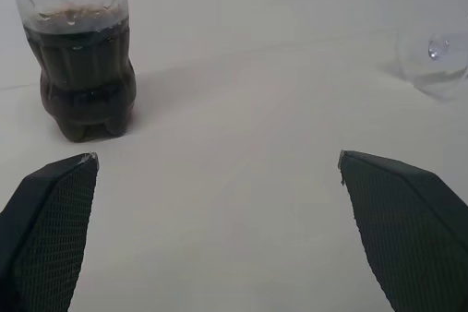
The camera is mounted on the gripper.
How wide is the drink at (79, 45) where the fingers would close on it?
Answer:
Just about 5.7 centimetres.
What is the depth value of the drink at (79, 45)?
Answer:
The depth is 20.1 centimetres.
